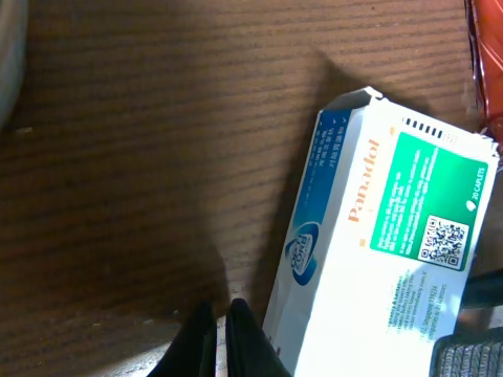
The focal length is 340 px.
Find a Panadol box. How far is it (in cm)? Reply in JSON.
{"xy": [391, 203], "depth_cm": 9.4}
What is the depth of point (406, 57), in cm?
11.6
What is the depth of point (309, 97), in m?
0.104
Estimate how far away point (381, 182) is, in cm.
9.3
